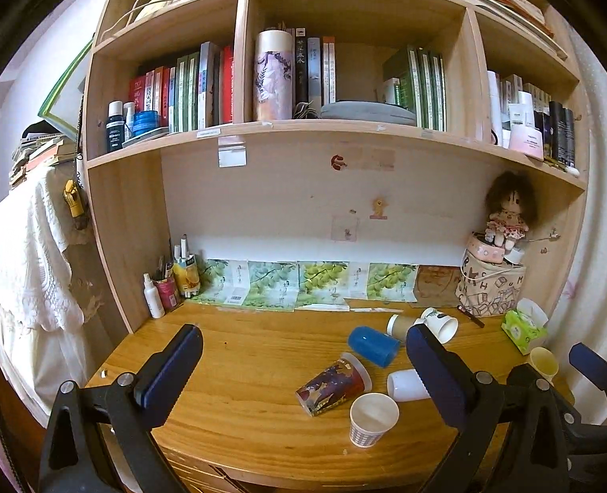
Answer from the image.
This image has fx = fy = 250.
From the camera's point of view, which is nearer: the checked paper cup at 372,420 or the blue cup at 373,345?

The checked paper cup.

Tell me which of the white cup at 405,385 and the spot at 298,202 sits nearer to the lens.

The white cup at 405,385.

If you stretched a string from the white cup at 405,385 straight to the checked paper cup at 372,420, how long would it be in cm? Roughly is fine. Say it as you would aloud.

Eleven centimetres.

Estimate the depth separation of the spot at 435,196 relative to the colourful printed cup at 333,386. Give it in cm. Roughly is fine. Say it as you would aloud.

Twenty-six centimetres.

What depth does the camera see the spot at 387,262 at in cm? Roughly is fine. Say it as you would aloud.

Seventy centimetres.

